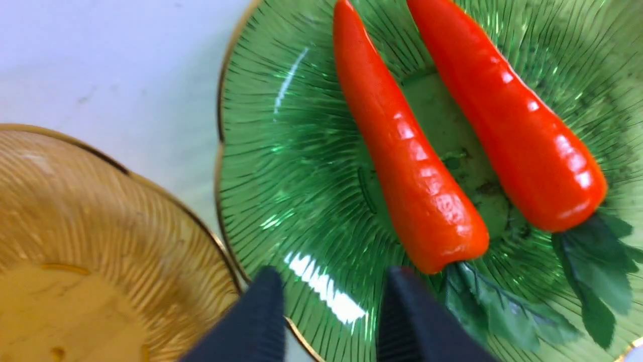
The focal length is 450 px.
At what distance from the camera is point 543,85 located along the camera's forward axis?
0.239m

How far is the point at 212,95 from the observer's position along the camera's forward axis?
243 millimetres

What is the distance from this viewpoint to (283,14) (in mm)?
205

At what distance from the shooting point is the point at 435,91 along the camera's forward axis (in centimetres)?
23.7

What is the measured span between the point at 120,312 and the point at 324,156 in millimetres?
141

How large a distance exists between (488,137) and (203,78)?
0.149 meters

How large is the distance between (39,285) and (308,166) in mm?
161

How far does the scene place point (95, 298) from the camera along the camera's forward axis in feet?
0.819

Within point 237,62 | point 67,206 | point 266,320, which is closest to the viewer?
point 266,320

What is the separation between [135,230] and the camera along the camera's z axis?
23.3cm

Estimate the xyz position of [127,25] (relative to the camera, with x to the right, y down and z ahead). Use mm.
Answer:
(-102, -84, 238)

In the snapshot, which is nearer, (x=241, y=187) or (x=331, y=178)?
(x=241, y=187)

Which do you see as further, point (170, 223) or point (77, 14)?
point (77, 14)

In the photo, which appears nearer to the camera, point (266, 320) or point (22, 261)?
point (266, 320)

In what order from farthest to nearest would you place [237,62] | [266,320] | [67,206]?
[67,206]
[237,62]
[266,320]

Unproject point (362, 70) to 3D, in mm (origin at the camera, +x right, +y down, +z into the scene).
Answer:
(18, -55, 212)

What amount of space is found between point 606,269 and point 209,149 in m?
0.206

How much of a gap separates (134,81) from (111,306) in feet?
0.403

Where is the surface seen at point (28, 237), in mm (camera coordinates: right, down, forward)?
(-156, 27, 242)

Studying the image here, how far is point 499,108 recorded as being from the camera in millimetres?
213

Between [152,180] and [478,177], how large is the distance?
175mm

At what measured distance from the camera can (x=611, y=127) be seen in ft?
0.787

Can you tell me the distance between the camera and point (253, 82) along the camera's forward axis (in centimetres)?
20.9
